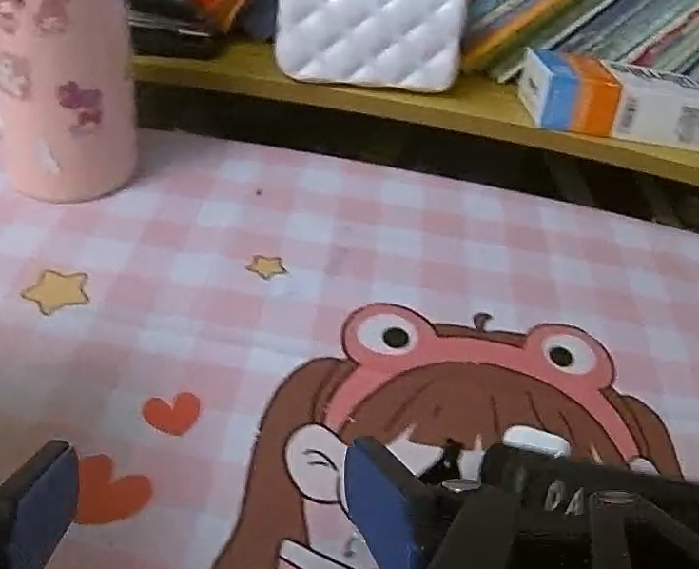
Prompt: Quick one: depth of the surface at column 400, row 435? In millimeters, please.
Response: 311mm

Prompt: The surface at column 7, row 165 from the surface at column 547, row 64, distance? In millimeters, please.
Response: 372mm

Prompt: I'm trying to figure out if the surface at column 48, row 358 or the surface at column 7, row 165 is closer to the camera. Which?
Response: the surface at column 48, row 358

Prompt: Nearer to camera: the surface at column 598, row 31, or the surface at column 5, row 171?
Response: the surface at column 5, row 171

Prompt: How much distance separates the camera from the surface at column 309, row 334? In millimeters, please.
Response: 352mm

